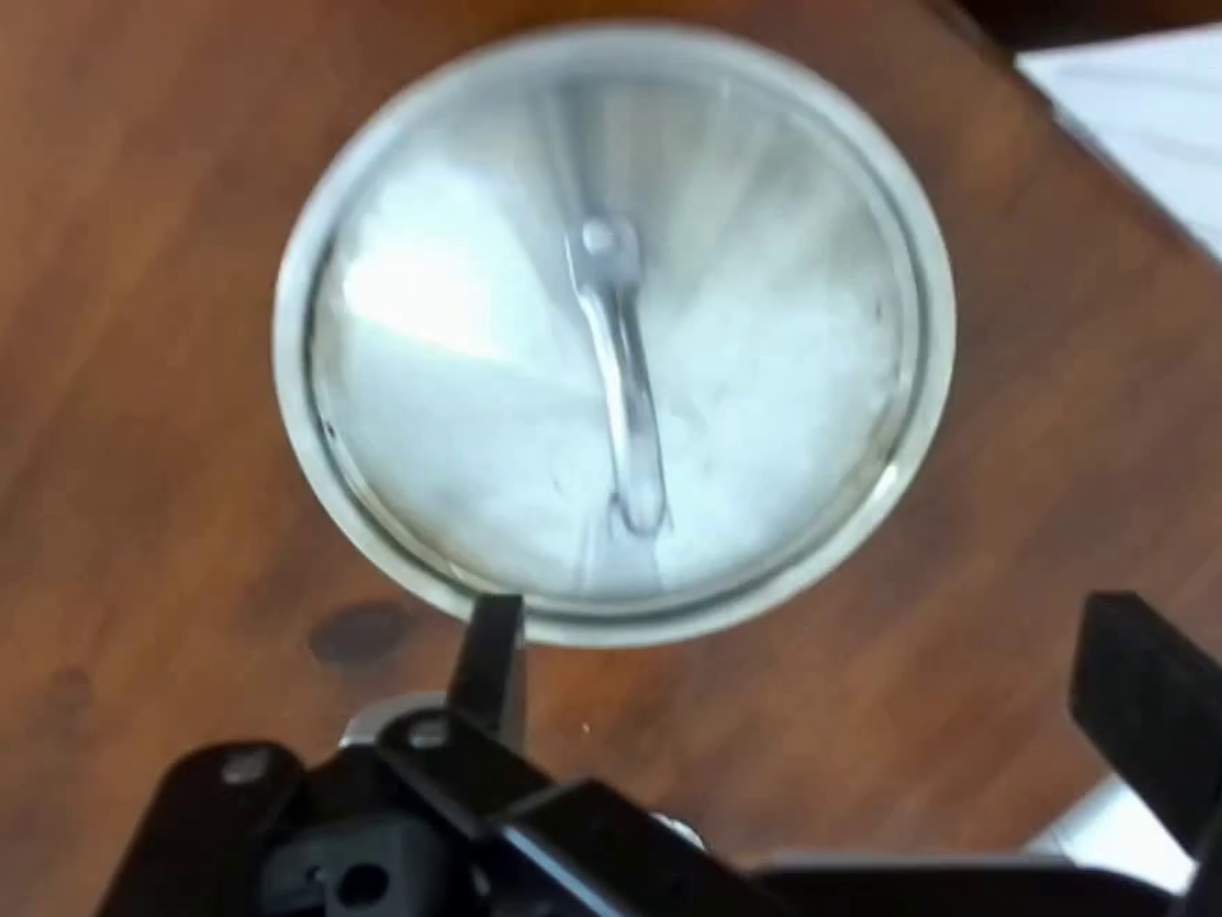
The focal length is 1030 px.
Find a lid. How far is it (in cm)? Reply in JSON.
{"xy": [612, 310], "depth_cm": 30.2}
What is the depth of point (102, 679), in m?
0.364
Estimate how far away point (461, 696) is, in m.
0.127
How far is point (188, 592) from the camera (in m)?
0.350
